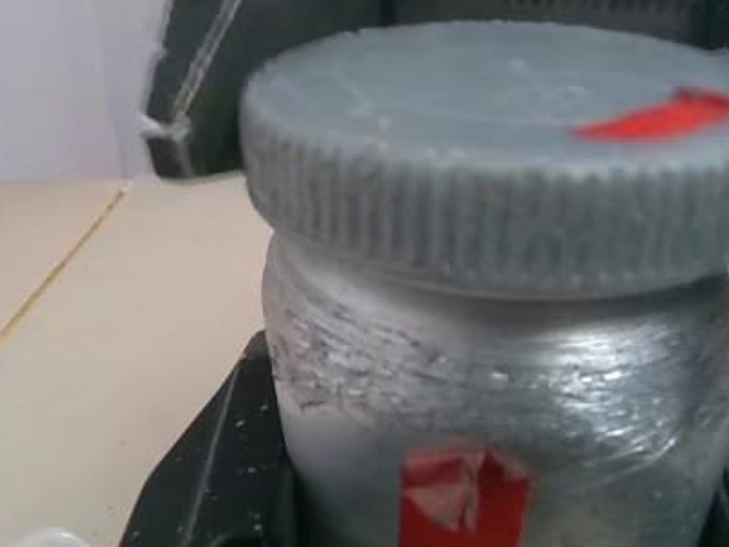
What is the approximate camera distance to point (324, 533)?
2.53 inches

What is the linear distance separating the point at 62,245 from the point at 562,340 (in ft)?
1.666

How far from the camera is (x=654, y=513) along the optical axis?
0.057 metres

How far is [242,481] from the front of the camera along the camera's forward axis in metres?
0.062

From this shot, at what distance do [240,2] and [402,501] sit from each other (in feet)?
0.145

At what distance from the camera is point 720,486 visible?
62 millimetres

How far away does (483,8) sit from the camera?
0.345 feet

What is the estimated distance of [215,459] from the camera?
6.5cm

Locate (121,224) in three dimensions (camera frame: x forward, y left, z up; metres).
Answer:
(0.535, 0.180, 0.037)

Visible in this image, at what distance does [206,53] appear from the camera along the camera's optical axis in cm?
5.9

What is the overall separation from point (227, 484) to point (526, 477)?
0.026 m

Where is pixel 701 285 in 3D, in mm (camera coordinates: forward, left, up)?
(54, -26, -1)

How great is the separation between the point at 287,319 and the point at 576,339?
2.4 centimetres

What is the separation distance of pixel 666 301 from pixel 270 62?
39mm

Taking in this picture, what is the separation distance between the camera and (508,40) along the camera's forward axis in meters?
0.068

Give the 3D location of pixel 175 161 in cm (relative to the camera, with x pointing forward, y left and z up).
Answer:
(5.7, 1.5, 0.9)

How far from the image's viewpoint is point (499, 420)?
0.174 ft
